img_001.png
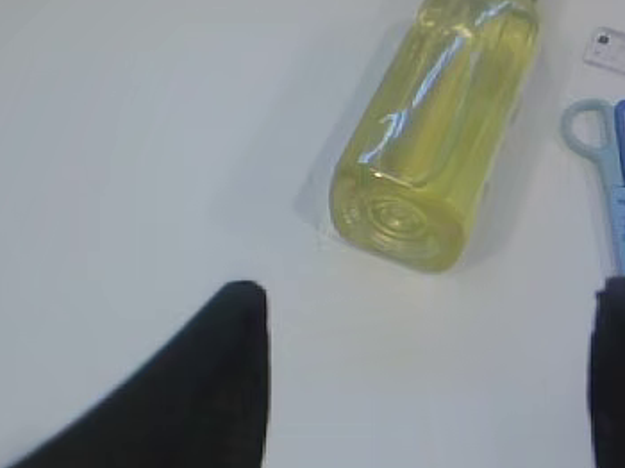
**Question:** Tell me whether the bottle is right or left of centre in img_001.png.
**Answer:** Right.

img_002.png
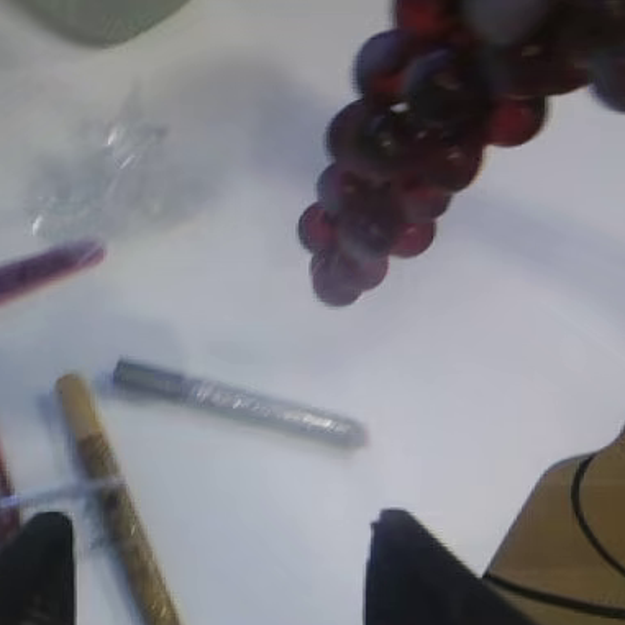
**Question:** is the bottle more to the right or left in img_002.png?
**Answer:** Left.

